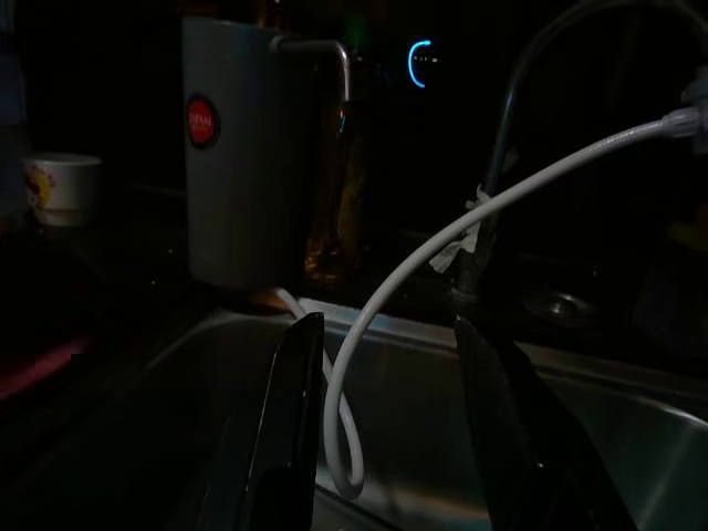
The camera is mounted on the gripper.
1. Camera distance of the point at (x=201, y=135)? I need it in centimeters.
About 39.2 cm.
2. How far are the point at (x=254, y=20) and the point at (x=416, y=260) from each other? I need it in centimeters.
About 35.2 cm.
3. Estimate the camera's range to the point at (x=605, y=366). I need it in centimeters.
About 42.4 cm.
4. How far off is the point at (x=254, y=20) from whoever took this picture? I need it in centimeters.
About 50.4 cm.
5. How far is it from the point at (x=18, y=170) over to the point at (x=251, y=94)? I need it in centimeters.
About 35.5 cm.
6. Determine the distance from the point at (x=605, y=366) to the point at (x=71, y=486). I need it in centimeters.
About 44.9 cm.
